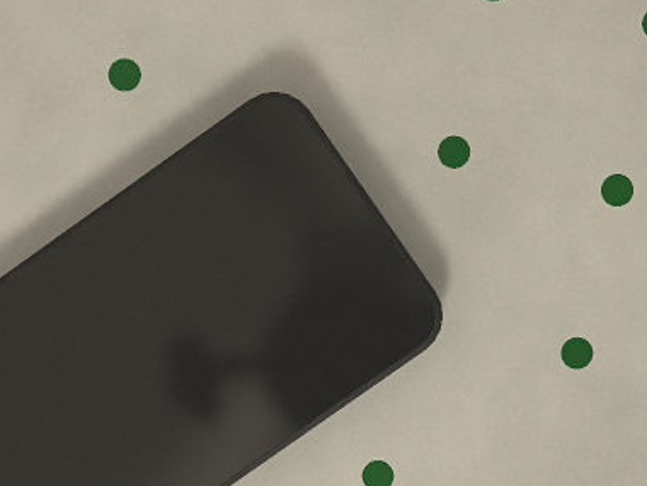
Estimate depth: the phone at (x=121, y=377). In millimeters, please. A rough figure will do.
Answer: 220 millimeters
Estimate depth: pixel (x=630, y=205). In millimeters, please. A rough figure will do.
Answer: 224 millimeters
Estimate depth: pixel (x=506, y=415). In millimeters, please. A rough figure will do.
Answer: 224 millimeters
